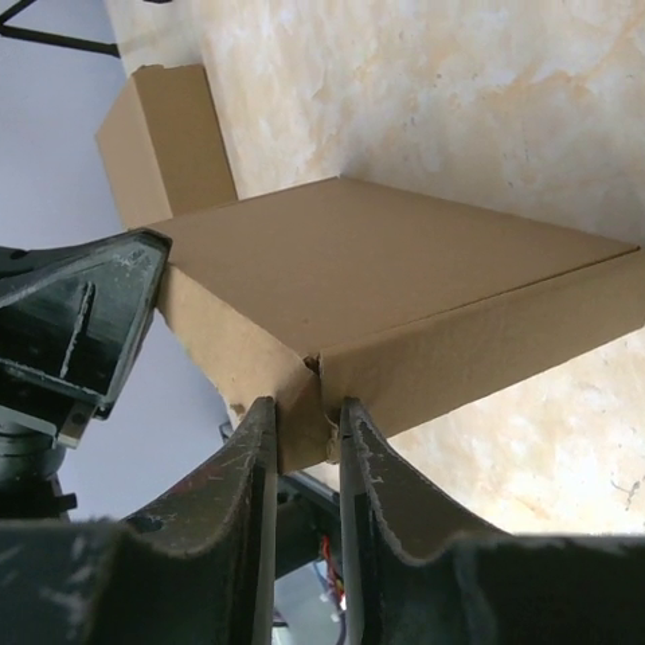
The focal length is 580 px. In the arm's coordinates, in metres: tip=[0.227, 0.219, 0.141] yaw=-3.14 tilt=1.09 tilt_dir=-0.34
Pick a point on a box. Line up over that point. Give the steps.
Box: at (398, 298)
Where the gripper would land: (419, 369)
Gap right in the picture ≈ -0.015 m
Gap up in the picture ≈ 0.015 m
Picture right, in the arm's axes = (cos(yaw), sin(yaw)) = (cos(-3.14), sin(-3.14)) = (-1.000, -0.002)
Picture up, in the arm's axes = (-sin(yaw), cos(yaw)) = (0.002, -1.000)
Move = gap right * picture right + gap up * picture up = -0.015 * (-1.000, -0.002) + 0.015 * (0.002, -1.000) = (0.015, -0.015) m
Target = tip + move = (0.227, 0.219) + (0.015, -0.015) = (0.242, 0.204) m
Length of the move = sqrt(0.015^2 + (-0.015)^2) = 0.021 m
Lined up before moving (within 0.02 m)? 0.021 >= 0.02, so no
